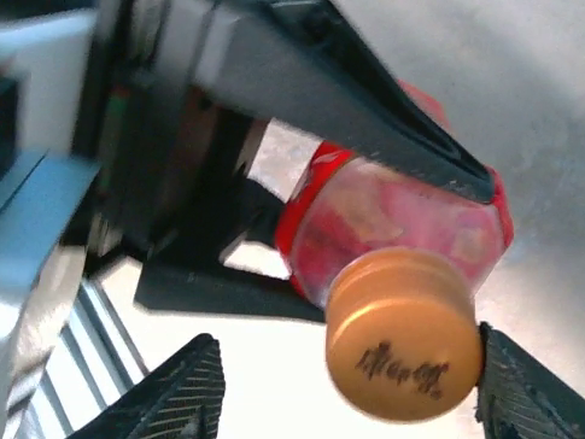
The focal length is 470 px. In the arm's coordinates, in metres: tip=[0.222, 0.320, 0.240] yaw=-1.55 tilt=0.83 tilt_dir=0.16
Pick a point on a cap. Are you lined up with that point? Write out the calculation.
Cap: at (403, 333)
Going straight down, the gripper lands at: (347, 356)
Error right in the picture ~ 0.012 m
Error up in the picture ~ 0.004 m
Picture right, in the arm's axes = (cos(yaw), sin(yaw)) = (cos(-1.55), sin(-1.55)) = (0.021, -1.000)
Picture up, in the arm's axes = (-sin(yaw), cos(yaw)) = (1.000, 0.021)
Move = error right * picture right + error up * picture up = 0.012 * (0.021, -1.000) + 0.004 * (1.000, 0.021) = (0.004, -0.012) m
Goal = tip + move = (0.222, 0.320) + (0.004, -0.012) = (0.226, 0.308) m
Length of the move = sqrt(0.004**2 + (-0.012)**2) = 0.013 m
Lined up (within 0.02 m)? 0.013 < 0.02, so yes
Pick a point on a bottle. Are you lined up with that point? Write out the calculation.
Bottle: at (357, 224)
Going straight down, the gripper lands at: (347, 356)
Error right in the picture ~ 0.001 m
Error up in the picture ~ 0.032 m
Picture right, in the arm's axes = (cos(yaw), sin(yaw)) = (cos(-1.55), sin(-1.55)) = (0.021, -1.000)
Picture up, in the arm's axes = (-sin(yaw), cos(yaw)) = (1.000, 0.021)
Move = error right * picture right + error up * picture up = 0.001 * (0.021, -1.000) + 0.032 * (1.000, 0.021) = (0.032, 0.000) m
Goal = tip + move = (0.222, 0.320) + (0.032, 0.000) = (0.254, 0.320) m
Length of the move = sqrt(0.032**2 + 0.000**2) = 0.032 m
Lined up (within 0.02 m)? 0.032 >= 0.02, so no
